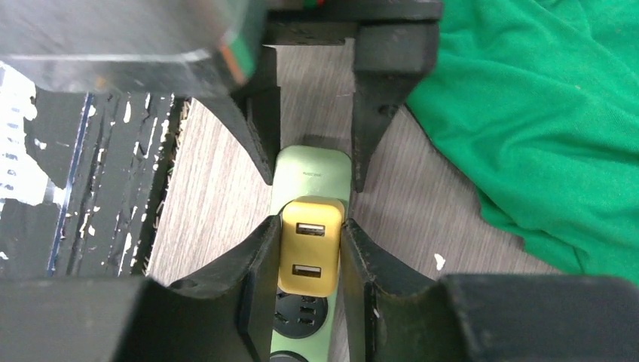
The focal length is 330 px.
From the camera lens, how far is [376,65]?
87 mm

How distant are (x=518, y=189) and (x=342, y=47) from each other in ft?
0.446

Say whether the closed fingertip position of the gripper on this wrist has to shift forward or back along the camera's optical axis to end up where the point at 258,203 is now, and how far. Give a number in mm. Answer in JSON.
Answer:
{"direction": "forward", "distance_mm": 72}

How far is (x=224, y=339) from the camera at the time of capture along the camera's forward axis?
0.194 ft

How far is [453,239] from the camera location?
0.211 metres

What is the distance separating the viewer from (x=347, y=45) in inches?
8.40

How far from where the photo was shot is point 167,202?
228mm

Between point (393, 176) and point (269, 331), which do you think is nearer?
point (269, 331)

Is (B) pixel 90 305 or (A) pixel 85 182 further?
(A) pixel 85 182

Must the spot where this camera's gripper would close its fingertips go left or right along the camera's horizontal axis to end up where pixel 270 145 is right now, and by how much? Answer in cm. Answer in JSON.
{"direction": "left", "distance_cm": 2.1}

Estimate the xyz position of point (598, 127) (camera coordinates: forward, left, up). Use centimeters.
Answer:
(16.7, -14.7, 3.0)

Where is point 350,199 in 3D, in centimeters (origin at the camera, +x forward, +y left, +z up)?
(19.2, -2.0, -0.8)

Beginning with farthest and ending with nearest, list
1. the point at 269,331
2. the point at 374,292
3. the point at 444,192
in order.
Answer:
the point at 444,192
the point at 269,331
the point at 374,292

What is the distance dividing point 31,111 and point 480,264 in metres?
0.327

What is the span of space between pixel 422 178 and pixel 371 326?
0.538 ft

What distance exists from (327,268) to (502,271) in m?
0.139

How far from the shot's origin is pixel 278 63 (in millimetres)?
218

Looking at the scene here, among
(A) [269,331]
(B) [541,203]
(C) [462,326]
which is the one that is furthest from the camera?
(B) [541,203]

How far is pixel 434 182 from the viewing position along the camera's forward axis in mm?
211

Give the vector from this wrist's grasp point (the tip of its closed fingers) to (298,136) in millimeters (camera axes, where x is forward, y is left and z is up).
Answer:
(69, 9, 50)

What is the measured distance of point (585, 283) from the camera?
3.3 cm

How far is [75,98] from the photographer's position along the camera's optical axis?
228 millimetres

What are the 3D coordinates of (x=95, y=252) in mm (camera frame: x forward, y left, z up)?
(232, 159, -48)

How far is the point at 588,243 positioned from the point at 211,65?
0.680ft

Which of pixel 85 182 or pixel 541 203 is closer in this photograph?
pixel 541 203

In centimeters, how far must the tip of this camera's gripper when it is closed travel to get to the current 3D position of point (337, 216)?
2.0

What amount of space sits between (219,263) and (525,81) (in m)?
0.180
